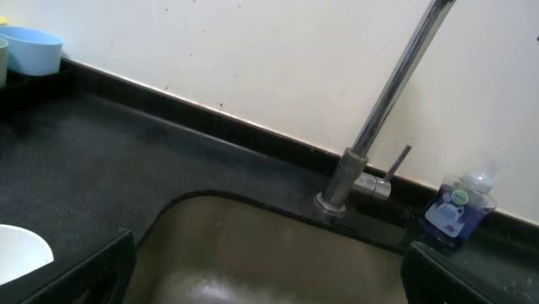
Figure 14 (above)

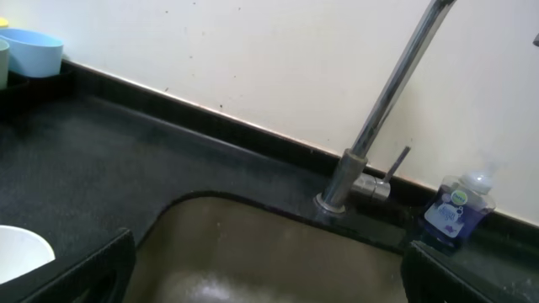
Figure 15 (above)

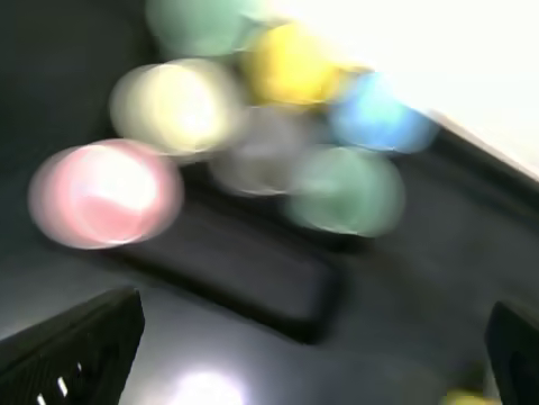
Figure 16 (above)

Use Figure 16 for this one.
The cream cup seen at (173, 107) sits 11.8 inches from the camera.
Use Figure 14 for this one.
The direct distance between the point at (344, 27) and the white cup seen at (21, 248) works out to 18.7 inches.
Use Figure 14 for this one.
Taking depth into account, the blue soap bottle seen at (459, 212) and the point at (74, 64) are 27.4 inches apart.
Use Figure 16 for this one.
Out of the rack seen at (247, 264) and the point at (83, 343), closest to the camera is the point at (83, 343).
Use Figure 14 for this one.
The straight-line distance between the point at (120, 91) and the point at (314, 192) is 15.3 inches.
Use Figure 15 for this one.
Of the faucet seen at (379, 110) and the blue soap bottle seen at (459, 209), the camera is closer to the faucet.
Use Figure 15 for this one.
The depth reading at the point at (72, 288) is 2.6 inches.
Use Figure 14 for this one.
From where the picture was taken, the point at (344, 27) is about 16.9 inches away.
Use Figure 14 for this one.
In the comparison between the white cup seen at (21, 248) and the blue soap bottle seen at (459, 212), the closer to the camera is the white cup.
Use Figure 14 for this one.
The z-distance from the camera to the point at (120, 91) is 19.5 inches.
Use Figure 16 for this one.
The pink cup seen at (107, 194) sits 11.0 inches from the camera.
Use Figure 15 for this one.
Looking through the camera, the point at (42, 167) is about 12.7 inches away.
